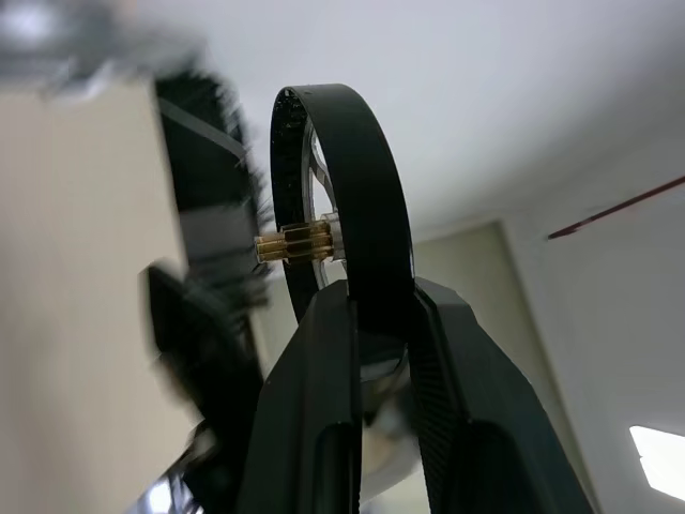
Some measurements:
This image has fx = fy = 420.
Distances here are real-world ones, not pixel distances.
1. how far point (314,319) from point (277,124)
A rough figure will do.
About 9 cm, straight-line.
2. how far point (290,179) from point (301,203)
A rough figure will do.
About 1 cm, straight-line.
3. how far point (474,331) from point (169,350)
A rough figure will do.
About 12 cm, straight-line.
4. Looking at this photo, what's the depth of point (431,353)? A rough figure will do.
Maybe 7 cm.
